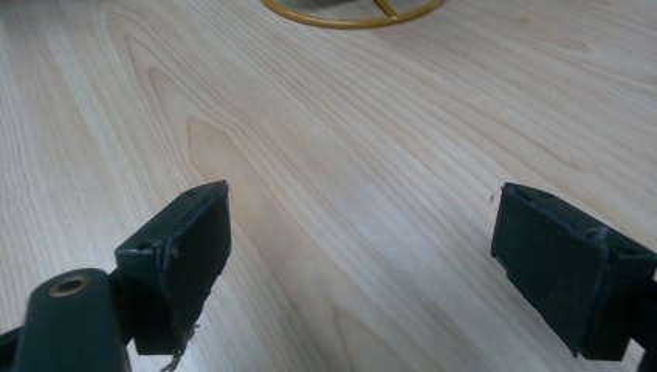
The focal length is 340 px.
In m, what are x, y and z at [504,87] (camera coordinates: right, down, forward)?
(0.101, -0.056, 0.191)

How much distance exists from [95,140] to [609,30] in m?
0.322

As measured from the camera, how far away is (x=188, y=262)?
0.072 metres

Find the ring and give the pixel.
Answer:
(349, 19)

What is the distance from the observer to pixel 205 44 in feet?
0.737

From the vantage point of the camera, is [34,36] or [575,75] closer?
[575,75]

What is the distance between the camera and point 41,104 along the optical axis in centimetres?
19.3

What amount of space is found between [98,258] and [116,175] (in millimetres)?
43

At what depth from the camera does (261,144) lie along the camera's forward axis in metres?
0.170

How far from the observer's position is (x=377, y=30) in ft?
0.751

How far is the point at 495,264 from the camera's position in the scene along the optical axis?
130 mm

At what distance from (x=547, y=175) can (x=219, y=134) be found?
0.161 m

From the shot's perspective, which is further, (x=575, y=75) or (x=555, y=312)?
(x=575, y=75)

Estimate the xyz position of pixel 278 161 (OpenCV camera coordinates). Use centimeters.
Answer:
(-2.4, -1.1, 16.3)

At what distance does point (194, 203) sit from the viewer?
0.080 metres

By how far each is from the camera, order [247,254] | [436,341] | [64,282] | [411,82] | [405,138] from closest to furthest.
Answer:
[64,282], [436,341], [247,254], [405,138], [411,82]

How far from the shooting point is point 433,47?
0.707 ft
